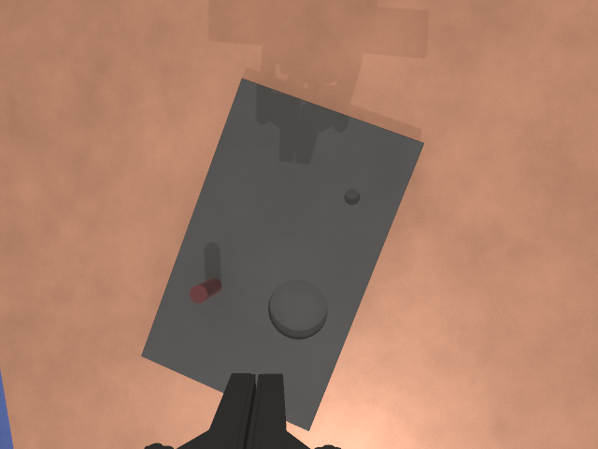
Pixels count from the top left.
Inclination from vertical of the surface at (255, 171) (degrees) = 90 degrees
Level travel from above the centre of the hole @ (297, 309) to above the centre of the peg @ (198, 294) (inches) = 2.2 in
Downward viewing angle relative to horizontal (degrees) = 83 degrees
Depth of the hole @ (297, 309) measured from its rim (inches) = 0.2 in
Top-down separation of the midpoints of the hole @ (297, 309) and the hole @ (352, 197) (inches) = 3.1 in
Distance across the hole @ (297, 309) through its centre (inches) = 1.5 in
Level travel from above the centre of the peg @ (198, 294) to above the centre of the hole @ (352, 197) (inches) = 4.1 in
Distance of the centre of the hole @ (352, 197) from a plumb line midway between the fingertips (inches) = 3.1 in
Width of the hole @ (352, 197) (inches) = 0.4 in
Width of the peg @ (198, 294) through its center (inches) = 0.4 in
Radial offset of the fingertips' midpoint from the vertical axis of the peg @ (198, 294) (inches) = 2.2 in
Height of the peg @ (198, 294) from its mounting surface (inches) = 1.0 in
